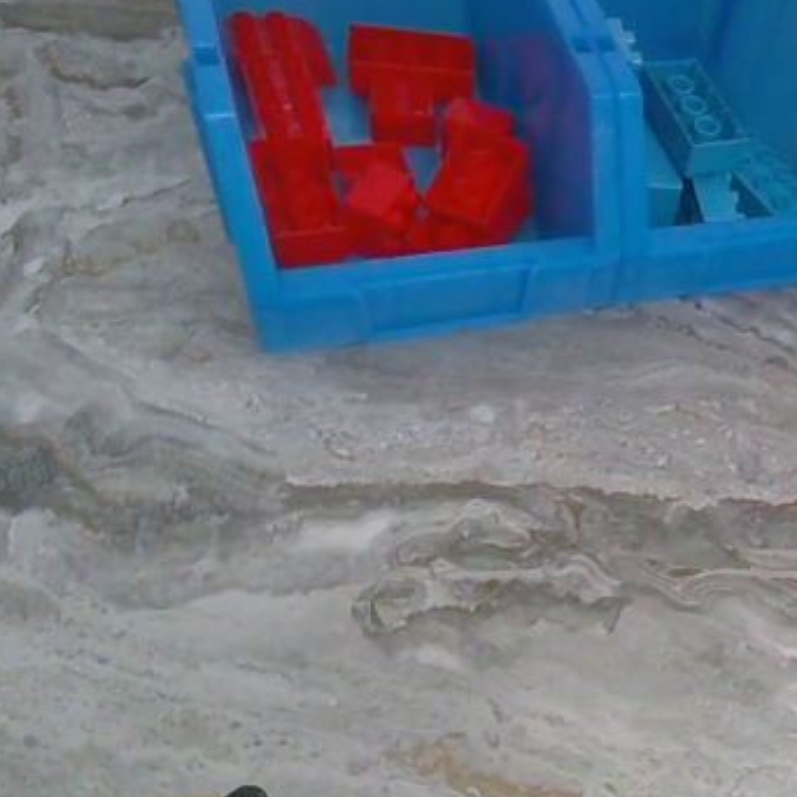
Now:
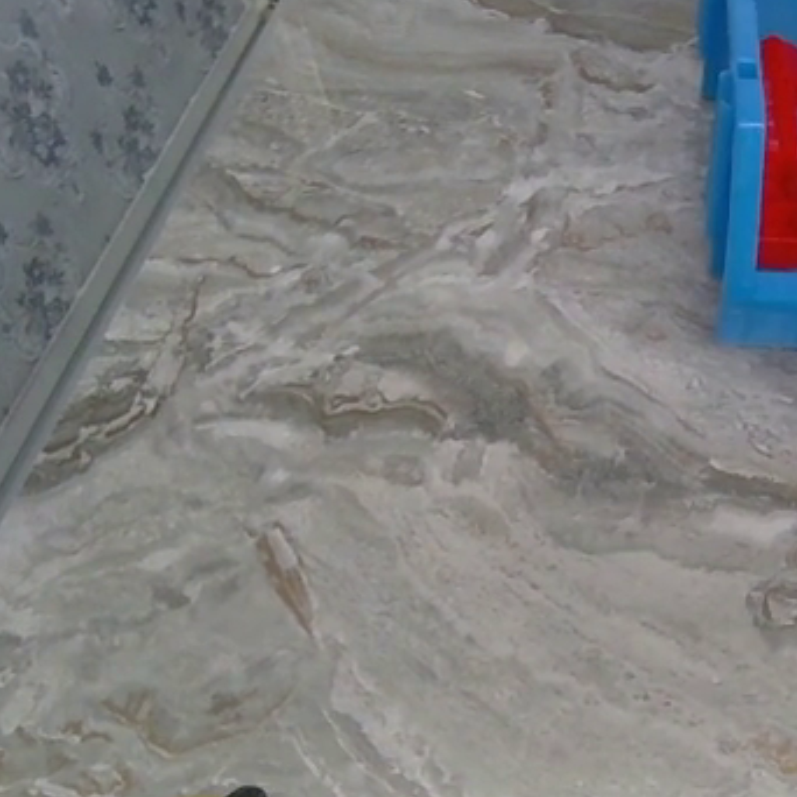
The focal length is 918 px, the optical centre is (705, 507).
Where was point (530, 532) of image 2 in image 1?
[85, 603]
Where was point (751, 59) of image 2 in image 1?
[210, 42]
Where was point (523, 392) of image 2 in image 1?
[47, 449]
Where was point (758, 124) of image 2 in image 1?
[228, 114]
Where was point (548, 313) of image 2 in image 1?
[63, 354]
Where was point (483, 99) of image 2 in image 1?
out of view
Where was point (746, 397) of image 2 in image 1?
[316, 402]
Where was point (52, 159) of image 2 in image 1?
out of view
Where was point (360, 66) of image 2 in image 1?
out of view
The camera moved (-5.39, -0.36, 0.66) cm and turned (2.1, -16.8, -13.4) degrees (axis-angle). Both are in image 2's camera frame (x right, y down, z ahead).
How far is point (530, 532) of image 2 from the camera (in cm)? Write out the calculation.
Same point in image 1: (85, 603)
Lens distortion: too large to triangulate
Estimated depth ~ 37.5 cm
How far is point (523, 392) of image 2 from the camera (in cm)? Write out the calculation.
Same point in image 1: (47, 449)
Lens distortion: too large to triangulate
Estimated depth ~ 40.9 cm
